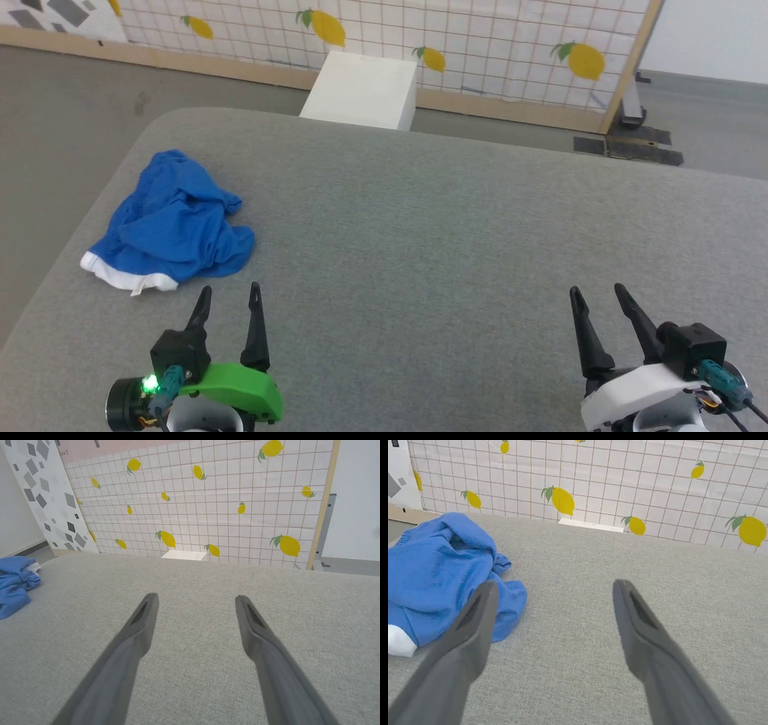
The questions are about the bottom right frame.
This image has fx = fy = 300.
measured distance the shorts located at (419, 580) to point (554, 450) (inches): 30.0
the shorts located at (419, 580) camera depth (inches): 9.2
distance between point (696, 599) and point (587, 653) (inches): 5.9
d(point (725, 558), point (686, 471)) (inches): 20.2
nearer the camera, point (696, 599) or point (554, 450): point (696, 599)
